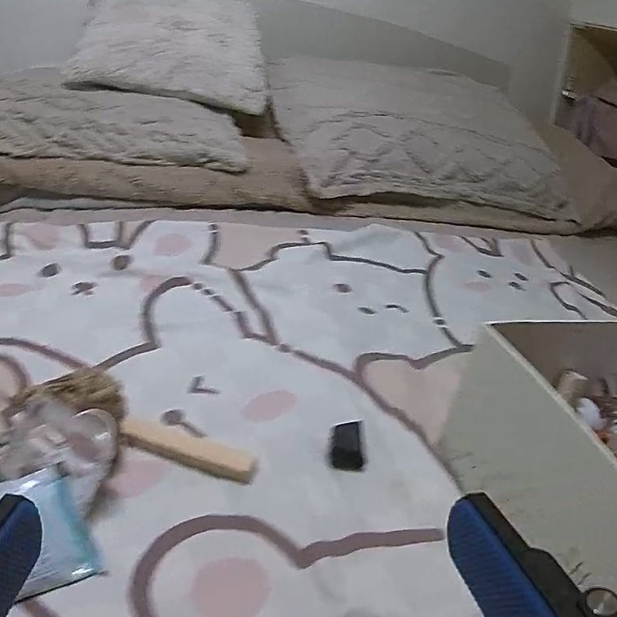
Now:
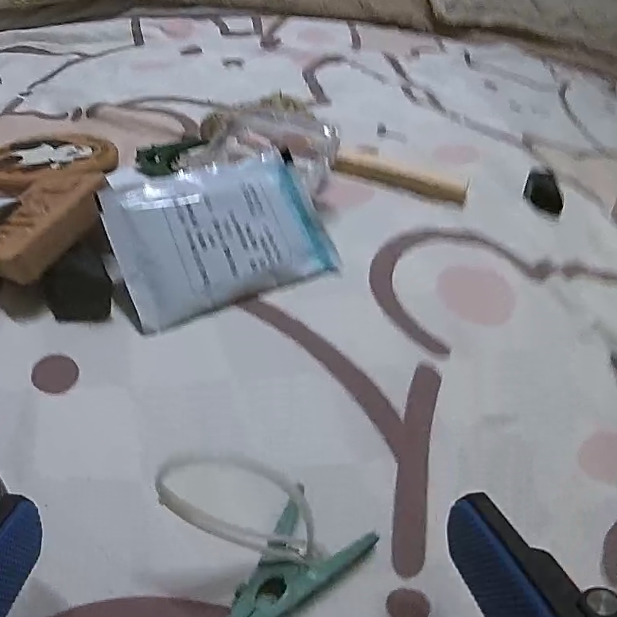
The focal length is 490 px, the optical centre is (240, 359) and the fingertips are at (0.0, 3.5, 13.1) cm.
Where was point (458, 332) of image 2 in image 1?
out of view
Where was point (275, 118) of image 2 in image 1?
[71, 411]
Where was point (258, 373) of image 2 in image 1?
out of view
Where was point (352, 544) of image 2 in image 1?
out of view
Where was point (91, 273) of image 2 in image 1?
out of view
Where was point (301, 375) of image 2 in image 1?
out of view
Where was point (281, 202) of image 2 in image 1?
[54, 516]
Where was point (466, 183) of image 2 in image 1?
[253, 461]
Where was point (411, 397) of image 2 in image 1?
out of view
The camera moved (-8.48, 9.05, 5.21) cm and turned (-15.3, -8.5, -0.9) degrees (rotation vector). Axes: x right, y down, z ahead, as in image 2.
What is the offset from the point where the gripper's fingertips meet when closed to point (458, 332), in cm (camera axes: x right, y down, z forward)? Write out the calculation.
Same point in image 1: out of view, so can't triangulate
Depth by eye ≈ 20.3 cm
Right of the camera ≈ 9.7 cm
Down from the camera ≈ -1.2 cm
From the fingertips = (right, down, depth) - fingertips = (9.7, -1.2, 20.3) - (0.0, 3.5, 13.1) = (9.7, -4.7, 7.2) cm
Between the fingers? no
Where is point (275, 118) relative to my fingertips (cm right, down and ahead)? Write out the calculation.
Same point in image 1: (71, 411)
Lens distortion: too large to triangulate
Depth by eye ≈ 25.3 cm
Right of the camera ≈ 2.0 cm
Down from the camera ≈ -13.7 cm
From the fingertips = (right, down, depth) - fingertips = (2.0, -13.7, 25.3) - (0.0, 3.5, 13.1) = (2.0, -17.2, 12.2) cm
Between the fingers? no
